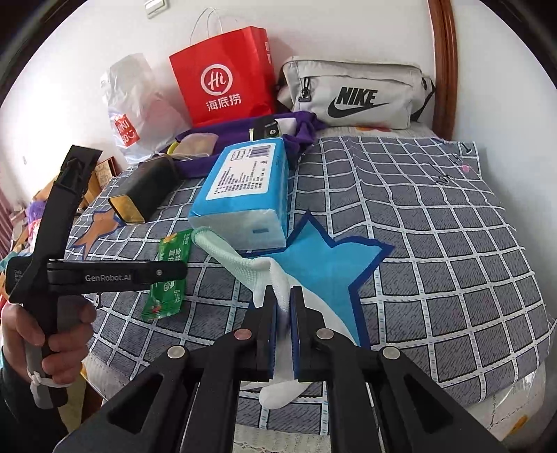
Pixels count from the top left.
Comparing the surface at (453, 231) with the surface at (227, 148), the object at greater depth is the surface at (227, 148).
Measured from the camera, the surface at (259, 227) is 196 mm away.
In this image, the depth of the surface at (302, 267) is roughly 194 mm.
From the viewpoint, the surface at (199, 117) is farther than the surface at (315, 265) by approximately 289 mm.
The z-distance from the camera to the surface at (350, 160) is 310 mm.
Straight-line distance, the surface at (453, 231) to the surface at (302, 267): 179 mm.
The surface at (227, 148) lies at a distance from the surface at (259, 227) of about 159 mm.
The vector from the surface at (199, 117) to the surface at (315, 265) has a length of 515 mm.
